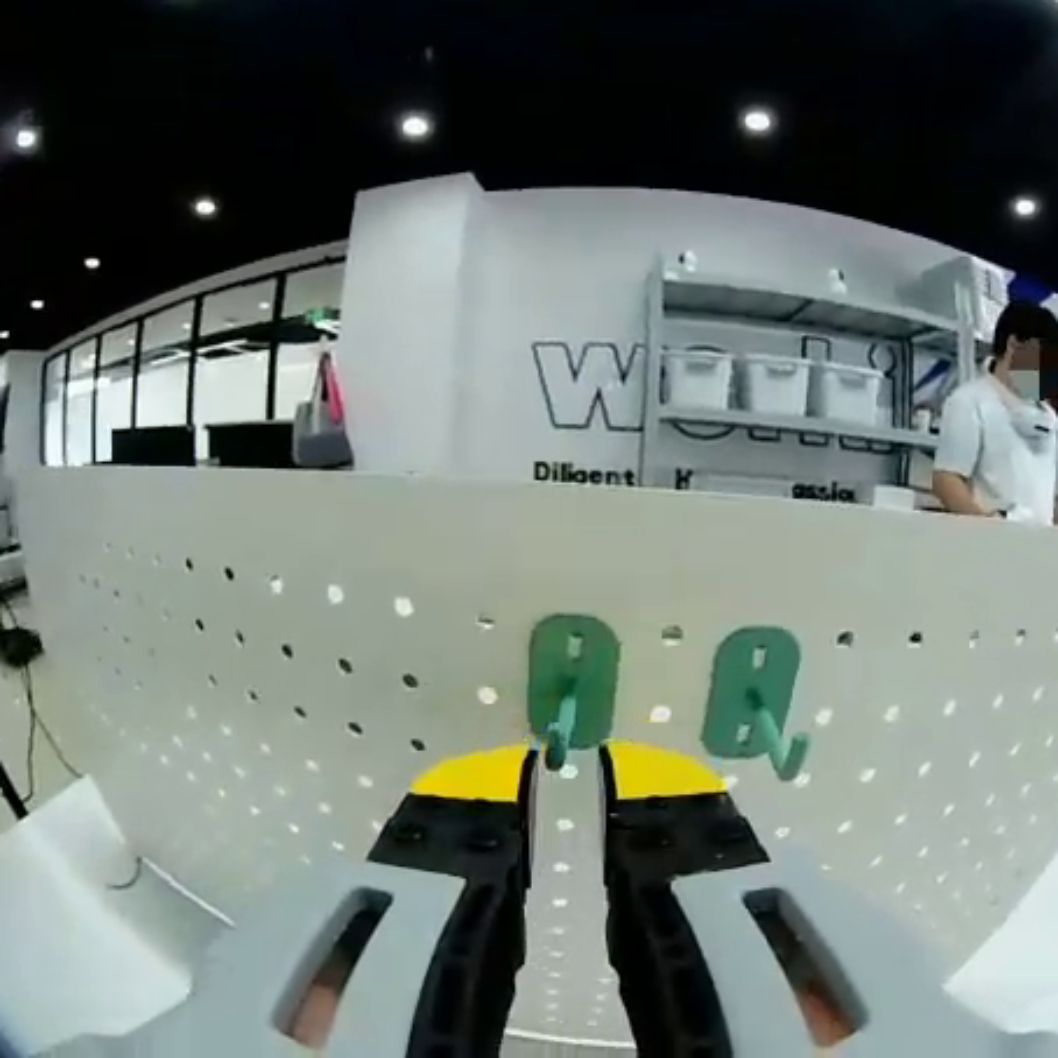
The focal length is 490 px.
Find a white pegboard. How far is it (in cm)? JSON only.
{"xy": [234, 639], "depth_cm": 15.5}
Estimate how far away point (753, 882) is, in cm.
5.5
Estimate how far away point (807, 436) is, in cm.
235.5
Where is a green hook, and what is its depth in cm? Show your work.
Location: (569, 690)
Edge pixels: (527, 687), (616, 687)
Size in the image = 616 - 527 = 89 px
Actual size: about 2.5 cm
Distance from the camera = focal length * actual size / size in the image = 490 * 2.5 / 89 = 13.8 cm
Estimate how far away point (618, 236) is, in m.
2.35
